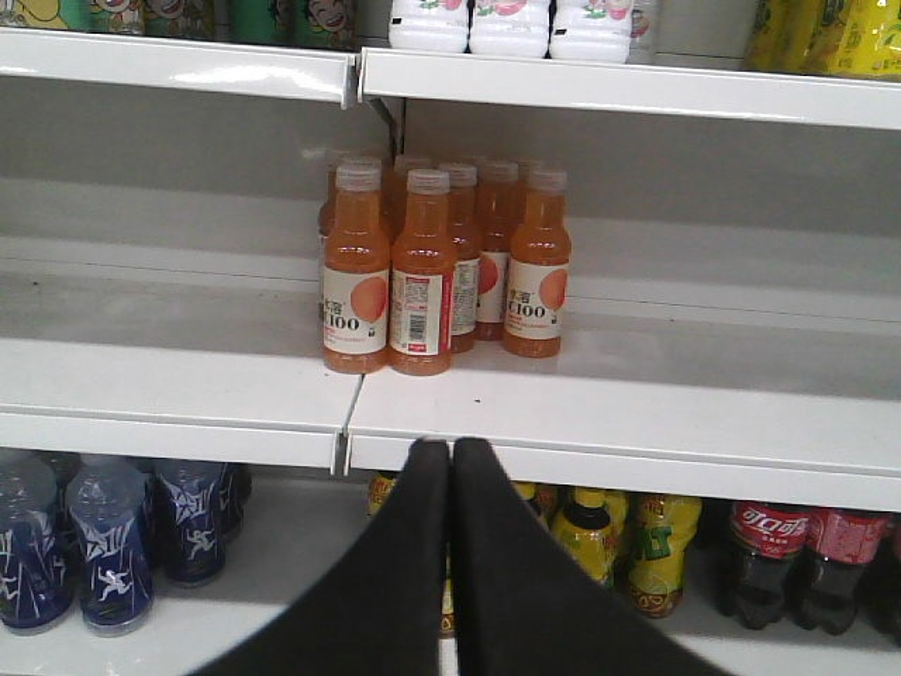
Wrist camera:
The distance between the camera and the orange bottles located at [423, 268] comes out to 64.4 centimeters.
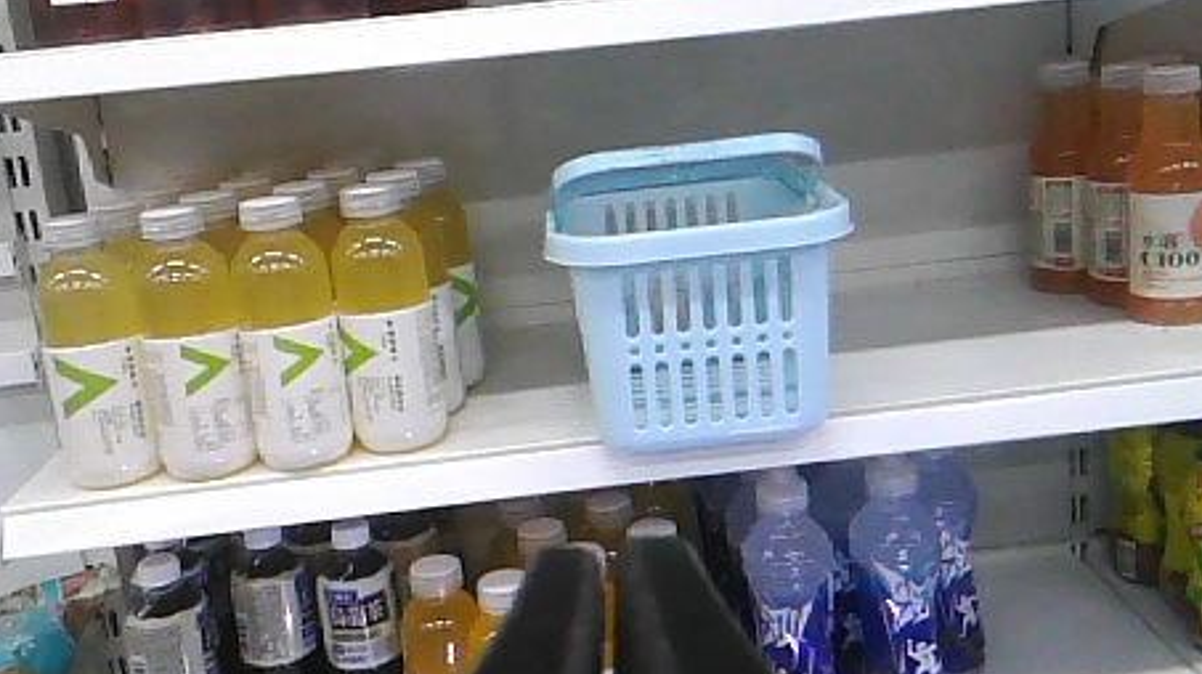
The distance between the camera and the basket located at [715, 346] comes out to 83.0 centimeters.
